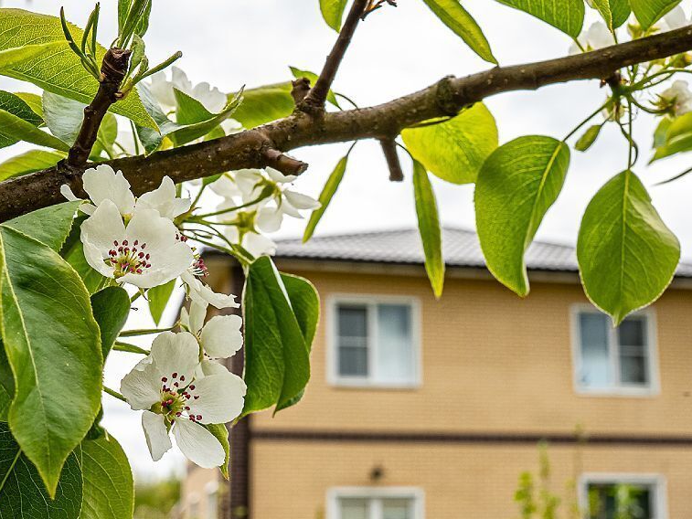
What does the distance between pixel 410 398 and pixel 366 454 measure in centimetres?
79

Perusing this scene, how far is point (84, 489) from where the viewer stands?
1.38 ft

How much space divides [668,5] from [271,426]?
10432mm

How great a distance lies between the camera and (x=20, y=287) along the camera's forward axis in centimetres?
34

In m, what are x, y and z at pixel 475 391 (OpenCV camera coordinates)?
(1.47, 1.50, 11.34)

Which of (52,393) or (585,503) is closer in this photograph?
(52,393)

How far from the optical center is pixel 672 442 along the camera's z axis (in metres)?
12.0

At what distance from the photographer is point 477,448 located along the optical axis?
1131 cm

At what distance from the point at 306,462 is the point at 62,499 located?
417 inches

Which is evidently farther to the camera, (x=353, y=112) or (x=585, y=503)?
(x=585, y=503)

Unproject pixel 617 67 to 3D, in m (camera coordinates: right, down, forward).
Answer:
(0.15, -0.10, 0.54)

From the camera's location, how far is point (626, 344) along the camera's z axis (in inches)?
472

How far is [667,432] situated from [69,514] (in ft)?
40.6

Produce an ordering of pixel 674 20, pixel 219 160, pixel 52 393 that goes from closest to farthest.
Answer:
pixel 52 393 → pixel 219 160 → pixel 674 20

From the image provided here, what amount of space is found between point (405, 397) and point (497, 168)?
10599mm

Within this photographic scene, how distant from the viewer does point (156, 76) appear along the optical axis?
23.4 inches

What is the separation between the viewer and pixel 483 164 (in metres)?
0.62

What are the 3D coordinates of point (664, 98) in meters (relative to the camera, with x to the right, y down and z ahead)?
(0.22, -0.11, 0.70)

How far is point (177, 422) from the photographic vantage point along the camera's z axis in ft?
1.45

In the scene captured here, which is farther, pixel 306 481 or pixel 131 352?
pixel 306 481

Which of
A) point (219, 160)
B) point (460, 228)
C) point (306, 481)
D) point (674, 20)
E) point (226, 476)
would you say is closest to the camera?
point (226, 476)

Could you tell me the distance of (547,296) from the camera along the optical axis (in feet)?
38.7

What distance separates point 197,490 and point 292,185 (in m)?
13.5
